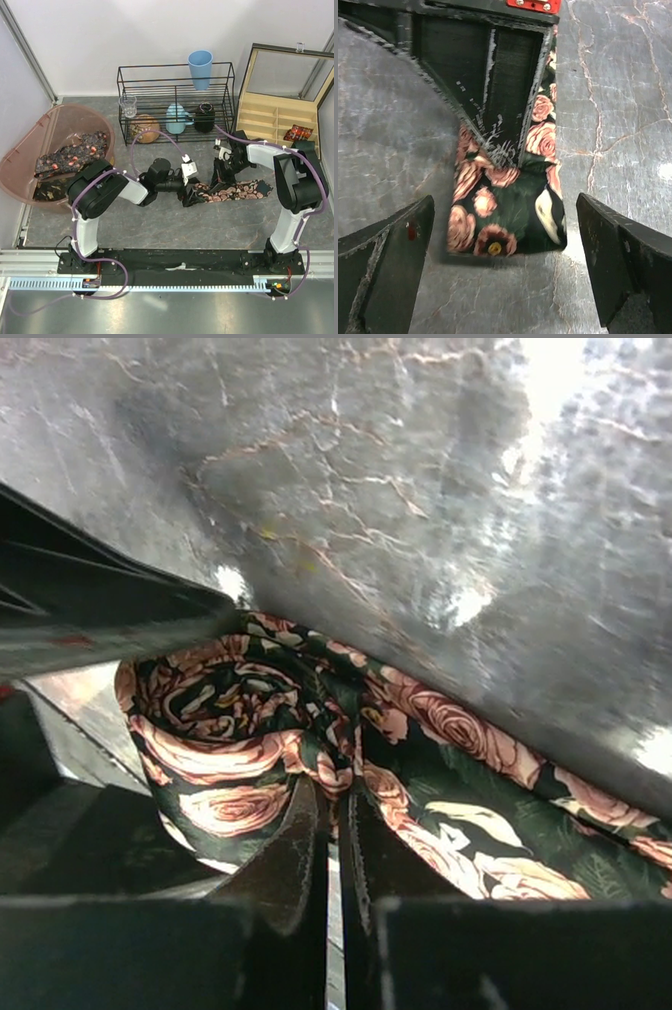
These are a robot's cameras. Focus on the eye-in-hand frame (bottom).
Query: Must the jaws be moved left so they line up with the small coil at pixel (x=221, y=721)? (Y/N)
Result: Y
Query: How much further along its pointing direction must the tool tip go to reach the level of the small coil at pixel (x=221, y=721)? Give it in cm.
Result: 0.7 centimetres in the pointing direction.
